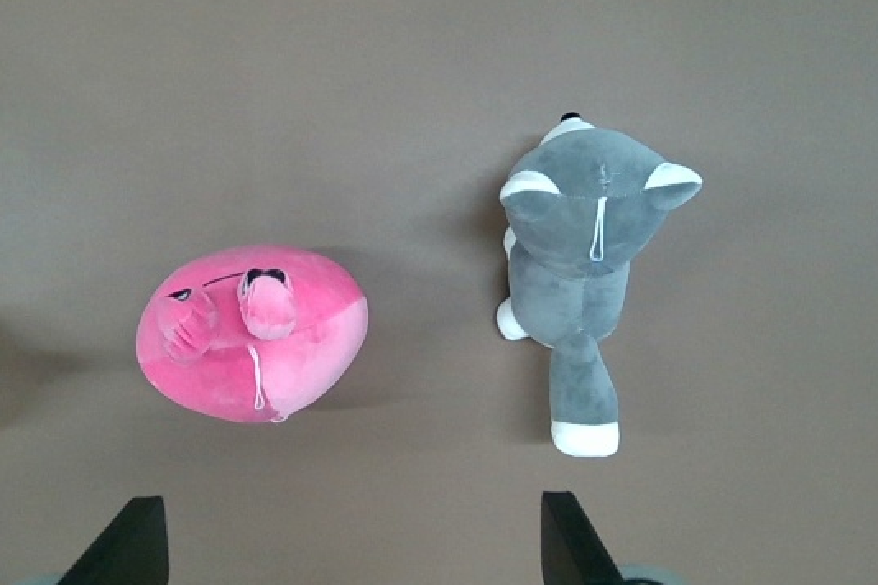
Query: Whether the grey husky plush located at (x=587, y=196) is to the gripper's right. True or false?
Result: True.
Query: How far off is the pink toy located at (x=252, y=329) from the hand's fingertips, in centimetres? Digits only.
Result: 28
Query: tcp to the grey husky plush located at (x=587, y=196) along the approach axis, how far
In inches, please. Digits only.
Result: 11
